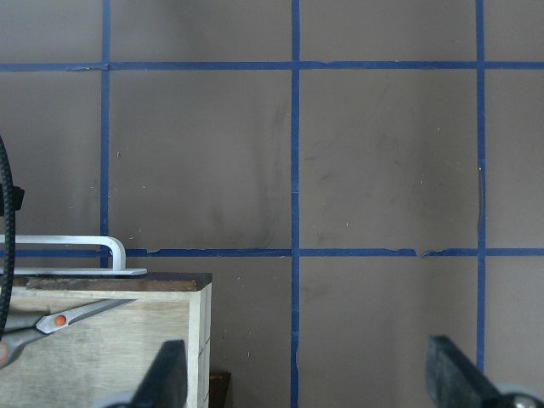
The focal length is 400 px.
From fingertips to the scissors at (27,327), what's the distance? Roughly 332 mm
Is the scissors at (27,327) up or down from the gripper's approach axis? Down
